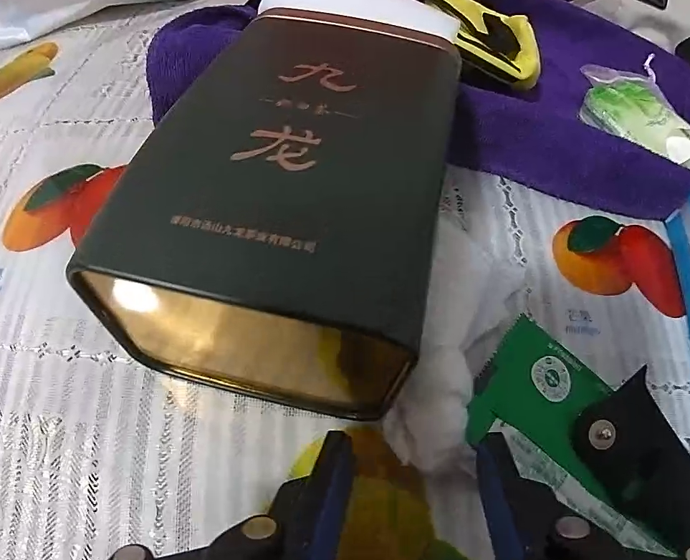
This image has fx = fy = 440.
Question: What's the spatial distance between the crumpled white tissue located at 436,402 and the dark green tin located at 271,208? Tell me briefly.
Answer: 6.5cm or so.

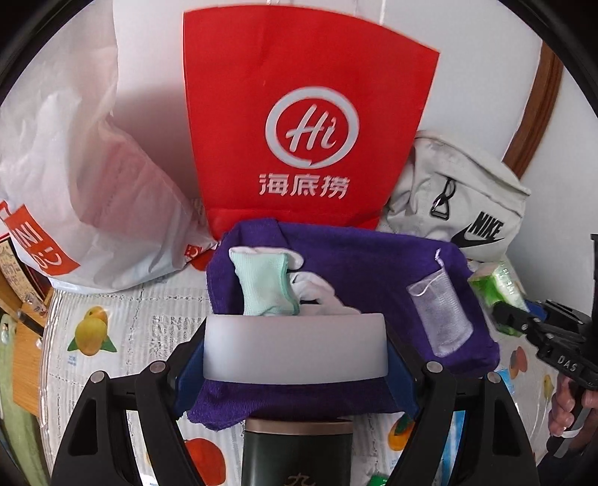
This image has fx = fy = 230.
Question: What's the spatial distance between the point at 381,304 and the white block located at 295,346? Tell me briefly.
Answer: 19.8cm or so.

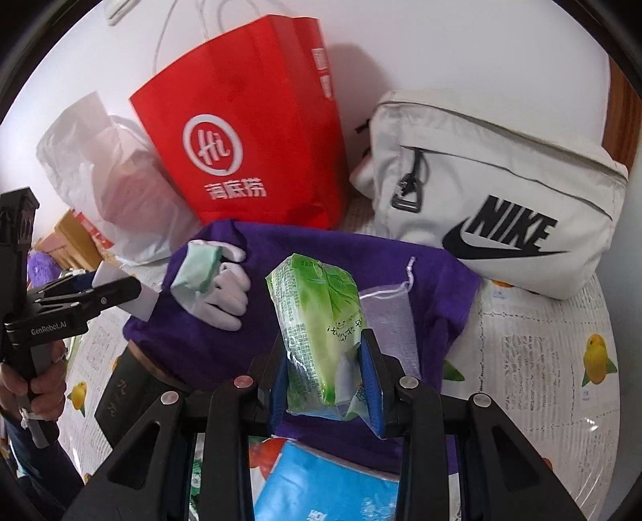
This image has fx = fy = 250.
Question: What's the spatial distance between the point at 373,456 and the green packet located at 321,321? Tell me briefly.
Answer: 12.0cm or so.

